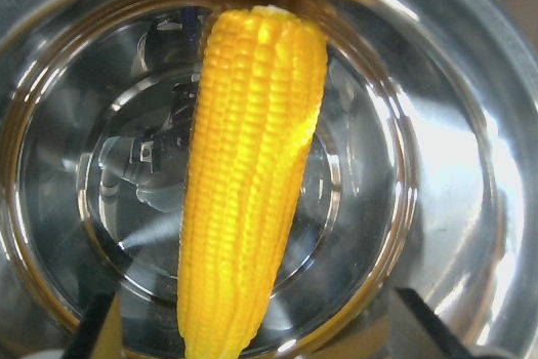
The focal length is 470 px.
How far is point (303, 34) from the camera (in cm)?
17.7
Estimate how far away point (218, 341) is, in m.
0.209
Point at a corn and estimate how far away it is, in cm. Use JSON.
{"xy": [264, 65], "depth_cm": 17.7}
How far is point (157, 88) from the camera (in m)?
0.233
